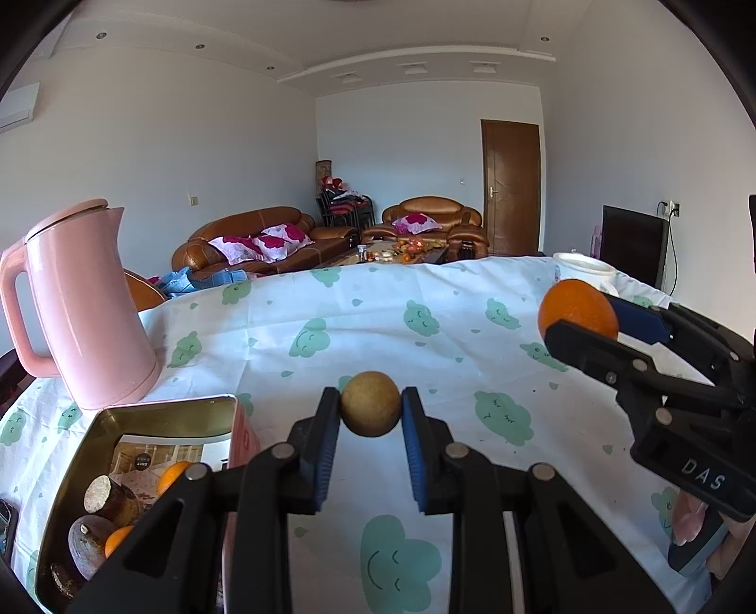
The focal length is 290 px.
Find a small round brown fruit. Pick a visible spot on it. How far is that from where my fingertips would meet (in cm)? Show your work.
Where the fingertips would meet: at (369, 398), depth ≈ 13.1 cm
Small round brown fruit: at (371, 401), depth ≈ 10.5 cm
Ahead = object depth − fingertip depth = 10.5 − 13.1 = -2.6 cm
Right of the fingertips ≈ 0.1 cm
Down from the fingertips ≈ -0.6 cm
Straight-line distance = √(ahead² + right² + down²) = √((-2.6)² + 0.1² + (-0.6)²) = 2.7 cm
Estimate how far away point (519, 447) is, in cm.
18.3
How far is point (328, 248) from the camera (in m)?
2.92
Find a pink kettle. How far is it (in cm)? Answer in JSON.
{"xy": [127, 367], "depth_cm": 23.5}
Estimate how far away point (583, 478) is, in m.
0.14
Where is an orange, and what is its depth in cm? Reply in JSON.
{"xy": [573, 301], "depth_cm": 11.0}
